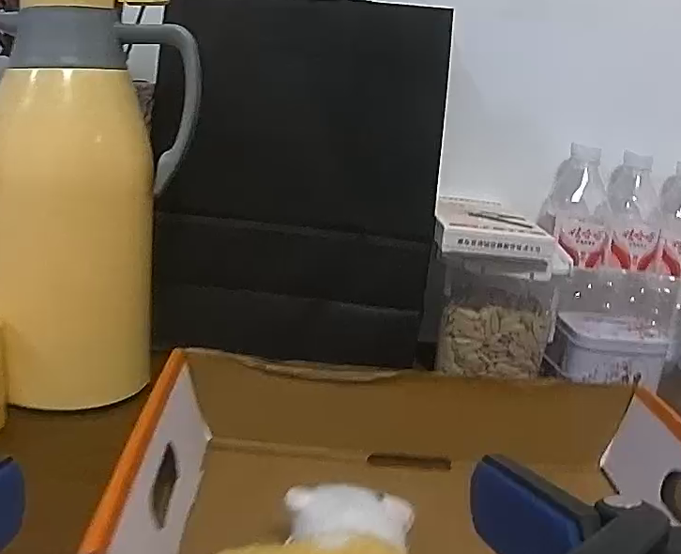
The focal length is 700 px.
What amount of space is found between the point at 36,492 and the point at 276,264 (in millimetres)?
298

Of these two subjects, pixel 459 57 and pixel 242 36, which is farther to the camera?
pixel 459 57

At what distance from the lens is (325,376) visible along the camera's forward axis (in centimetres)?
45.6

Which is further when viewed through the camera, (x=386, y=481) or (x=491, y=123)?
(x=491, y=123)

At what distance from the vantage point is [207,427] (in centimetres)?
46.3

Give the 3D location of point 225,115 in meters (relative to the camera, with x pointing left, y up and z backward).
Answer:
(0.098, 0.141, -0.591)

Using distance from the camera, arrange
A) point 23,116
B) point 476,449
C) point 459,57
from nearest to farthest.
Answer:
point 23,116, point 476,449, point 459,57

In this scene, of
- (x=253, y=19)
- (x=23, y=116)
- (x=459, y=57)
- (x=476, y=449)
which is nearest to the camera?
(x=23, y=116)

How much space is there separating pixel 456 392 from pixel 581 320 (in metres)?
0.25

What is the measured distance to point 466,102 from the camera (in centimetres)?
69.0

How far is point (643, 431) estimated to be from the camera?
1.472 feet

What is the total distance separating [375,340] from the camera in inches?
24.46

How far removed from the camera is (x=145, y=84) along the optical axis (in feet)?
1.97

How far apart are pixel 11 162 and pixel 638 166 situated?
0.59m

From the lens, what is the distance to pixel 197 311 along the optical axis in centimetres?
62.3

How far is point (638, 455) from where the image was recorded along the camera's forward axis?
1.457ft

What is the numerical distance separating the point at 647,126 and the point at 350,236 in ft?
1.18

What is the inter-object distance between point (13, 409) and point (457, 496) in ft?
1.07

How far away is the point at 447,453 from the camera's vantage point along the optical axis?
0.48m

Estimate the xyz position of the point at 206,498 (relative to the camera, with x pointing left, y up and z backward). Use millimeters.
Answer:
(79, -134, -404)

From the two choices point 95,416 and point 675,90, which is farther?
point 675,90

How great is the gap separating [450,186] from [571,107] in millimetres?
155

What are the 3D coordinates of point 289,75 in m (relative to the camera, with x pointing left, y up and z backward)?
(0.041, 0.172, -0.582)
